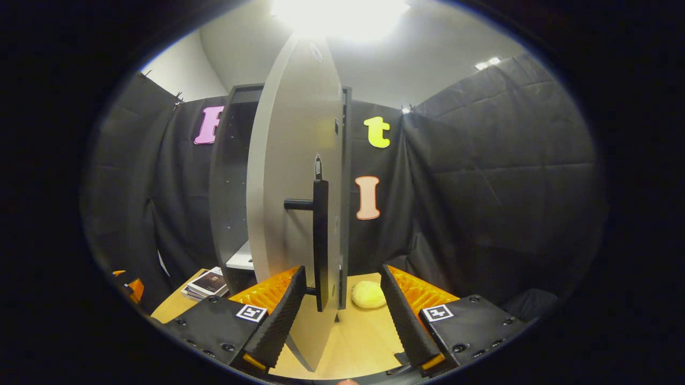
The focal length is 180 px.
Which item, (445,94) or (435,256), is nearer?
(445,94)

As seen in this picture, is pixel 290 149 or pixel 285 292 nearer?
pixel 285 292

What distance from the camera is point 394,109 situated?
1.181 meters

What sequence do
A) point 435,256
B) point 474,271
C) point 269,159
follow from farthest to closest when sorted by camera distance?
point 435,256, point 474,271, point 269,159

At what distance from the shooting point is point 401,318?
0.071 metres

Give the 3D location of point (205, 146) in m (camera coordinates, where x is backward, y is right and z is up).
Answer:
(-0.618, -0.701, 0.289)

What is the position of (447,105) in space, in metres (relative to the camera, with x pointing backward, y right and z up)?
(-0.720, 0.603, 0.603)

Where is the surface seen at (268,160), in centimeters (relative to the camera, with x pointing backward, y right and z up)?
(-11.5, -5.6, 3.0)

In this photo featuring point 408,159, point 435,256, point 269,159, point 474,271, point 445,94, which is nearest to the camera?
point 269,159

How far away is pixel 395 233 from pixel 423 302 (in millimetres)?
1089

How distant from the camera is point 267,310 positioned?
0.223ft

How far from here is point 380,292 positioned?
0.598 m

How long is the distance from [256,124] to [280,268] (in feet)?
0.443

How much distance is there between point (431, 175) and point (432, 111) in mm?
472

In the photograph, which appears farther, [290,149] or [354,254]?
[354,254]

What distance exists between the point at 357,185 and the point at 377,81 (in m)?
1.089

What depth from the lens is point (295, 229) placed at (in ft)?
0.535

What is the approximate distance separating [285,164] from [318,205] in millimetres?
53

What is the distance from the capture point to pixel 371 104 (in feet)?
3.720

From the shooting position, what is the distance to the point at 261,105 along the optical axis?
0.355ft

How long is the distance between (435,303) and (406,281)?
0.036 m

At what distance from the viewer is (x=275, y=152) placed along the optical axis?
125 millimetres

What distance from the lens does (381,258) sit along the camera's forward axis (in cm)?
106.4
